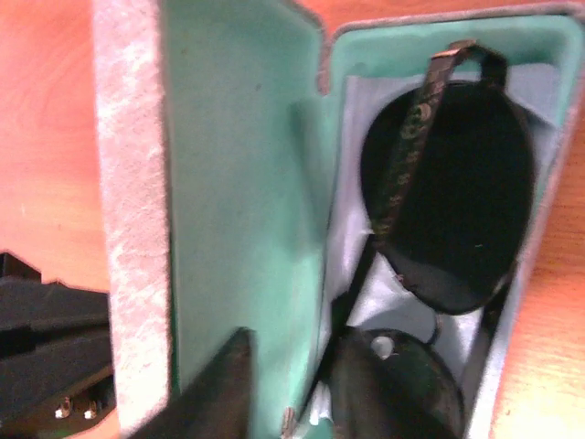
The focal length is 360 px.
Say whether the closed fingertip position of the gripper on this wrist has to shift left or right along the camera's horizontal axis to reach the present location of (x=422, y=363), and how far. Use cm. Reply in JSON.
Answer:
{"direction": "right", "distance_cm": 3.9}

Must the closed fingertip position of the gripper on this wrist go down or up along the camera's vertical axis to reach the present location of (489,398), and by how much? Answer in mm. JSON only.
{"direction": "down", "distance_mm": 24}

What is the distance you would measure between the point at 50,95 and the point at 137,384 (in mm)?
285

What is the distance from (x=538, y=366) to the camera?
10.2cm

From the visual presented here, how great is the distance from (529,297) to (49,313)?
157 mm

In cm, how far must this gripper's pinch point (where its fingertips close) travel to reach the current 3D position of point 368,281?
3.9

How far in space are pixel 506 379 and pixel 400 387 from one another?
6.7cm

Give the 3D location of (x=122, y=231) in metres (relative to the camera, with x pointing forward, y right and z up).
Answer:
(0.068, -0.032, -0.003)

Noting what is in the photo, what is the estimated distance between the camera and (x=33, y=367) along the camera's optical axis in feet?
0.379

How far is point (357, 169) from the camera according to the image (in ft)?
0.379

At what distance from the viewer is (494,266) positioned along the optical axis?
0.084 metres

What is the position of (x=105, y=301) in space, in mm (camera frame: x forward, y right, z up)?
(138, -73, -32)

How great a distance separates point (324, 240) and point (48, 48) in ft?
0.893

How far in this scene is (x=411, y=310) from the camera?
0.388 ft

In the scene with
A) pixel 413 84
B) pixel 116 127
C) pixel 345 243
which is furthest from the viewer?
pixel 345 243

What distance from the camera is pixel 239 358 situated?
0.075 meters

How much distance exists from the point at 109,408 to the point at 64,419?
20mm

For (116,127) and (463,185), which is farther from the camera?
(463,185)

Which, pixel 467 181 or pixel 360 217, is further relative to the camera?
pixel 360 217

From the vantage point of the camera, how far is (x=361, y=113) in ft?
0.392

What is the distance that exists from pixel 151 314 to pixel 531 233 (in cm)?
9.8

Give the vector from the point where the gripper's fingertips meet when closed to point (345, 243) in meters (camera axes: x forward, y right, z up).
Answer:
(0.036, 0.018, 0.023)

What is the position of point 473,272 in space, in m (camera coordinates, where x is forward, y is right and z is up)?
(0.087, 0.044, -0.013)

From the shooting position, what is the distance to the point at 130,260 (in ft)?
0.224

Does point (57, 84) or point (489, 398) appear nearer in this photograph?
point (489, 398)

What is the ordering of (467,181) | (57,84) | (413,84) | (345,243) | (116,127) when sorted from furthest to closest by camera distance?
(57,84), (345,243), (413,84), (467,181), (116,127)

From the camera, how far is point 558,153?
0.298 feet
